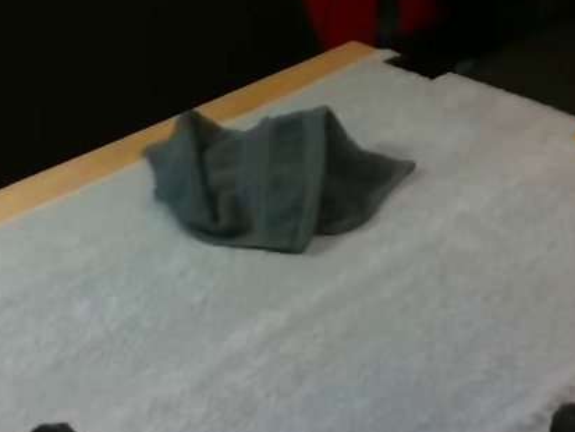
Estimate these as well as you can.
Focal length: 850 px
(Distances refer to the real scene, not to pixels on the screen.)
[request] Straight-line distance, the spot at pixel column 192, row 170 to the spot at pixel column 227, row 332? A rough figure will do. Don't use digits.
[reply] Seven inches.
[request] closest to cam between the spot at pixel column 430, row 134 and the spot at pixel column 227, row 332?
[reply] The spot at pixel column 227, row 332.
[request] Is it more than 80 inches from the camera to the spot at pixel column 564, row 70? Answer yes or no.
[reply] No.
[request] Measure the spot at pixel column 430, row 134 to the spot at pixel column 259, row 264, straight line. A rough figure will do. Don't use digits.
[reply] Nine inches.
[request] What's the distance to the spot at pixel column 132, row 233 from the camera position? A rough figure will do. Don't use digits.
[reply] Twenty-seven inches.
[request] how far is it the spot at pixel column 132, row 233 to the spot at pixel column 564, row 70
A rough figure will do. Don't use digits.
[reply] Twenty-one inches.
